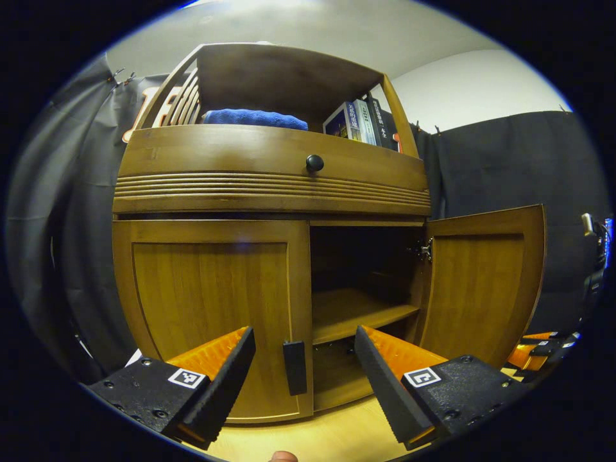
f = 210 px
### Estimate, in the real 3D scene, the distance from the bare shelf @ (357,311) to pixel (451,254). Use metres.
It's about 0.229 metres.

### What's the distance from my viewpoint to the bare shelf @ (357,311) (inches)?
15.4 inches.

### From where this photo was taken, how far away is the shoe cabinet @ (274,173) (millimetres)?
263 millimetres or so.

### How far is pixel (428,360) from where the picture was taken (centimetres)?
The depth is 7.9 centimetres.

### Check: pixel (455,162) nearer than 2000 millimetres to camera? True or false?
True.

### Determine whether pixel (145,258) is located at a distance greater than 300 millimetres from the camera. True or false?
False.

